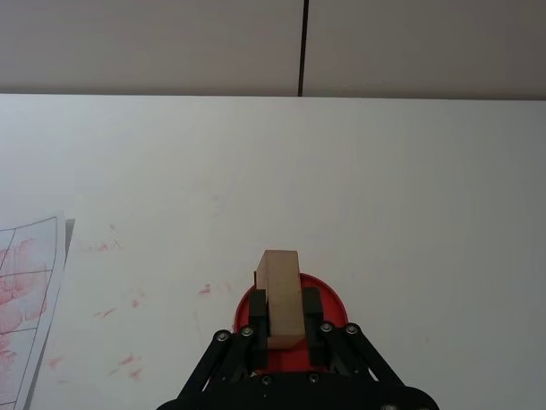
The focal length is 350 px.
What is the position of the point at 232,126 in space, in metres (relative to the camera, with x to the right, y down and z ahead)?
(-0.036, -0.069, 0.309)

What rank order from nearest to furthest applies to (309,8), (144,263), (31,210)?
(144,263) < (31,210) < (309,8)

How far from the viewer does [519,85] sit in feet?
1.06

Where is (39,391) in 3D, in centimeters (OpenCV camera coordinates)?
(-12.4, 9.9, 18.5)

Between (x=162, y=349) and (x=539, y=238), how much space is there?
0.879ft

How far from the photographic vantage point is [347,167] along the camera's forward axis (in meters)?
0.28

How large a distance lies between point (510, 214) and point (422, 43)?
0.520ft

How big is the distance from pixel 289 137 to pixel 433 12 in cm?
15.1

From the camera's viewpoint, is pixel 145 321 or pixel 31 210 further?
pixel 31 210

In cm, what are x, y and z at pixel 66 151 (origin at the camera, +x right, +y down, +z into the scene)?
(-17.1, -4.4, 29.2)

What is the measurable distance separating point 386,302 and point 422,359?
0.124 feet

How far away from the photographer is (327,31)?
297 mm

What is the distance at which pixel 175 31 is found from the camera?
305mm

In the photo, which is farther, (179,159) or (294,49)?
(294,49)

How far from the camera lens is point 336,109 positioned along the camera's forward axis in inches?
12.58

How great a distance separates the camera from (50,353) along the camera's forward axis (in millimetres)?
197

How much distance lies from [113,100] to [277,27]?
0.544ft

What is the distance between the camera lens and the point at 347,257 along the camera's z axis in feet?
0.79

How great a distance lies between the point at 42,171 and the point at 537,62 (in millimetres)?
428

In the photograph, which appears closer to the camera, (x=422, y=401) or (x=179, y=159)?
(x=422, y=401)

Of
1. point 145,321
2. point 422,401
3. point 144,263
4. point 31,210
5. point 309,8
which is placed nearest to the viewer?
point 422,401

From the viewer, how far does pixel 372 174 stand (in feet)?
0.92

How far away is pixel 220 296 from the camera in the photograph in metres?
0.22
